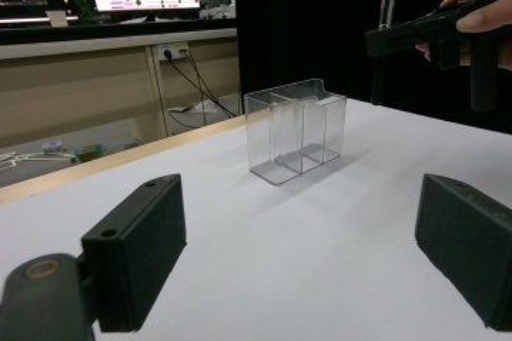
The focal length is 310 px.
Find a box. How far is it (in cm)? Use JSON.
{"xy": [295, 130], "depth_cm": 36.2}
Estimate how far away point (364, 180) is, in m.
0.388
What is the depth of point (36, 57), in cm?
119.0
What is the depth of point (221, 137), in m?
0.512
